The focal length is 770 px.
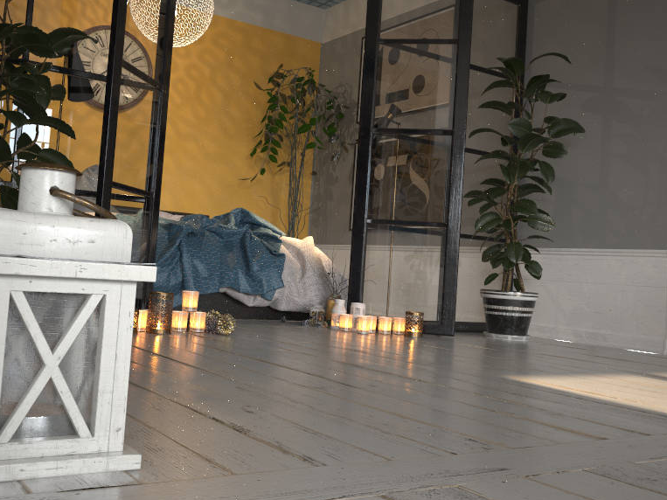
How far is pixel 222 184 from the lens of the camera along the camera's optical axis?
7108 mm

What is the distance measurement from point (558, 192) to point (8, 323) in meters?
4.54

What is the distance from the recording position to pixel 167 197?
680 centimetres

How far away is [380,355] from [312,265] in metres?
1.80

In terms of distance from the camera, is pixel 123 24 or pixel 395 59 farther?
pixel 395 59

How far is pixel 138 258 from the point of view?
3.77 metres

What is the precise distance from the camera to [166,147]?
6789mm

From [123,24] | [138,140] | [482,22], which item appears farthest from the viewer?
[482,22]

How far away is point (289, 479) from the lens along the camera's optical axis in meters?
1.23

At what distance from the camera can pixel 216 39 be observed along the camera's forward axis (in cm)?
705

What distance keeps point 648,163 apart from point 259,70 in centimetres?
389

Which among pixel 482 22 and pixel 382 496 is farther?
pixel 482 22

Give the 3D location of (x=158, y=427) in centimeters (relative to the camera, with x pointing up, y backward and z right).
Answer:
(-35, -154, -35)

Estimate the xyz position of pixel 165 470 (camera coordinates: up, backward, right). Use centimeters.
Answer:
(-35, -124, -27)

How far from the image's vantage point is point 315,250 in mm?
5175

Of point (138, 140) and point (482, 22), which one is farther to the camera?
point (482, 22)

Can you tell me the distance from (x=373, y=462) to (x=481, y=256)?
4.04 metres

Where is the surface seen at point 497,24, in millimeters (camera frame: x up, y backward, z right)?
(1565, -5364, 1142)

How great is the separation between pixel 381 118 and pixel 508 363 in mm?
1925

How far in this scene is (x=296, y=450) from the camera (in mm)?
1432

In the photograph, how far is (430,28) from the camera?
184 inches

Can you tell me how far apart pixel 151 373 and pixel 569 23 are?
13.4ft

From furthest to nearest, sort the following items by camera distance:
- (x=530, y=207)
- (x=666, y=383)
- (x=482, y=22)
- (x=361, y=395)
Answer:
1. (x=482, y=22)
2. (x=530, y=207)
3. (x=666, y=383)
4. (x=361, y=395)
